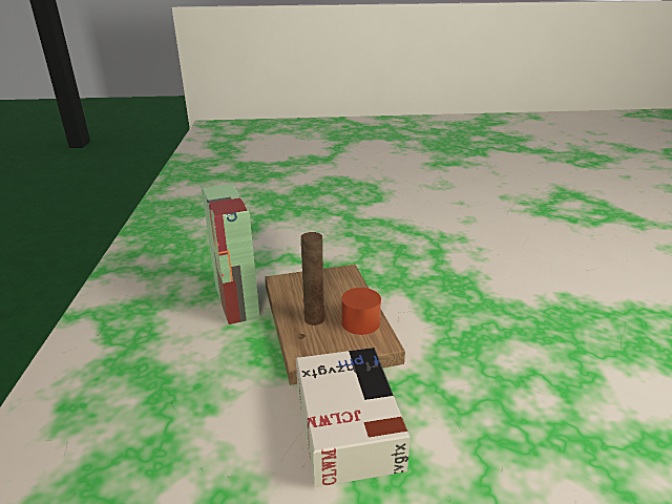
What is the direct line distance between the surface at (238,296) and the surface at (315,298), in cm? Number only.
5.7

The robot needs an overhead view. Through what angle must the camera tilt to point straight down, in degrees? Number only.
61

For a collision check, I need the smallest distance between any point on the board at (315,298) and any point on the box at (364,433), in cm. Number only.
0.6

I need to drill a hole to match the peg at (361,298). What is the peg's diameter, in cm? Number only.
2.6

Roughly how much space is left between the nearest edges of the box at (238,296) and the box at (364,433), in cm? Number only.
7.8

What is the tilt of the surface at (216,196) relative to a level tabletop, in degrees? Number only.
0

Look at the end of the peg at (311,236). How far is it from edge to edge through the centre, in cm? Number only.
1.3

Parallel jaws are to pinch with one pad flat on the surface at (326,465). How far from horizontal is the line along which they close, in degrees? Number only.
0

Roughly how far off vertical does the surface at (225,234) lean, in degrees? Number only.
0

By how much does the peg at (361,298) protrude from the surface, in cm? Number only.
2.0

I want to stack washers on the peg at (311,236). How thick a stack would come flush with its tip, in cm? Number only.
6.2

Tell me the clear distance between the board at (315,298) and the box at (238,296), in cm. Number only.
0.9

